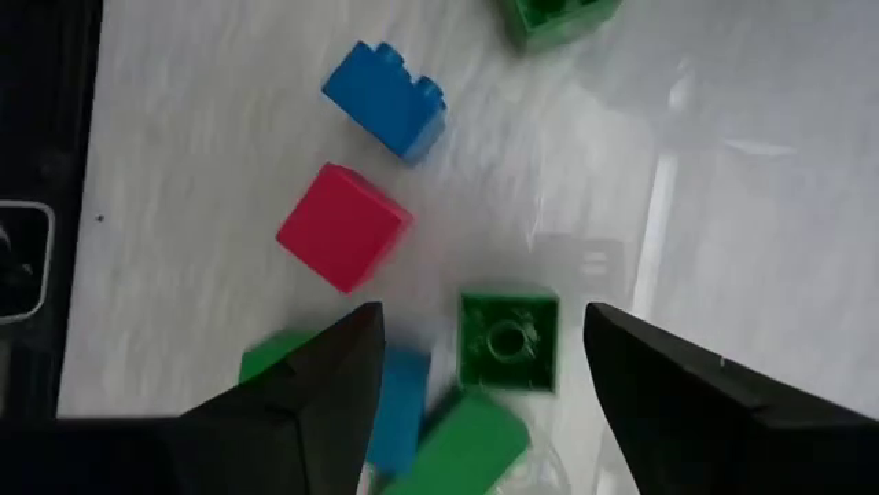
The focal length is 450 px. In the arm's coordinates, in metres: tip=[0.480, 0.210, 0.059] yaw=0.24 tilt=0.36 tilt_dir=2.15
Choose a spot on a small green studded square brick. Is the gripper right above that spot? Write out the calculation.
Small green studded square brick: pixel (507, 338)
Where the gripper would land: (486, 305)
Gap right in the image ≈ 0.007 m
Gap up in the image ≈ -0.010 m
Image right, in the arm's axes = (cos(yaw), sin(yaw)) = (cos(0.24), sin(0.24)) = (0.971, 0.238)
Image up, in the arm's axes = (-sin(yaw), cos(yaw)) = (-0.238, 0.971)
Move = gap right × image right + gap up × image up = 0.007 × (0.971, 0.238) + (-0.010) × (-0.238, 0.971) = (0.009, -0.008) m
Goal = tip + move = (0.480, 0.210) + (0.009, -0.008) = (0.489, 0.202) m
Length of the move = √(0.009² + (-0.008)²) = 0.012 m
Lined up (within 0.02 m)? 0.012 < 0.02, so yes
